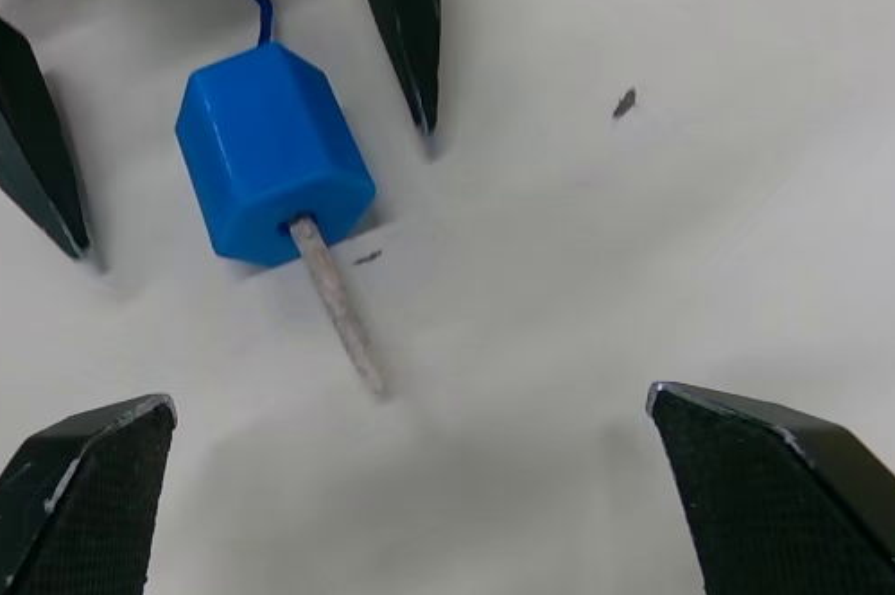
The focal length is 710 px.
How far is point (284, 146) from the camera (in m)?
0.119
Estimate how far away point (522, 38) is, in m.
0.151
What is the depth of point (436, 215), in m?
0.142
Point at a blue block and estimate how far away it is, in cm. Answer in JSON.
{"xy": [271, 158], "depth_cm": 11.9}
